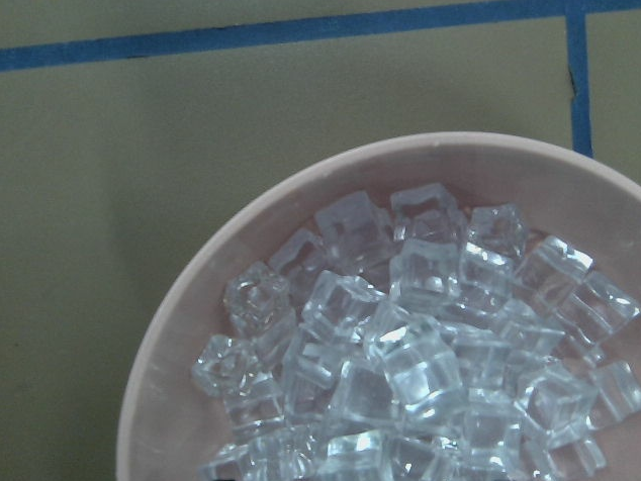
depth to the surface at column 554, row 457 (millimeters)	188
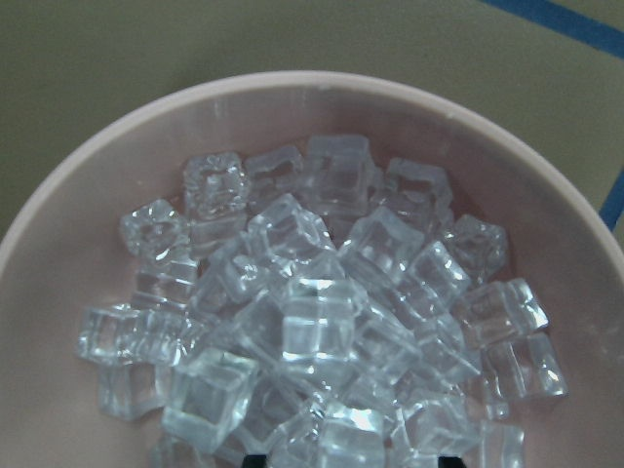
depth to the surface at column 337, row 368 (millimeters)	143
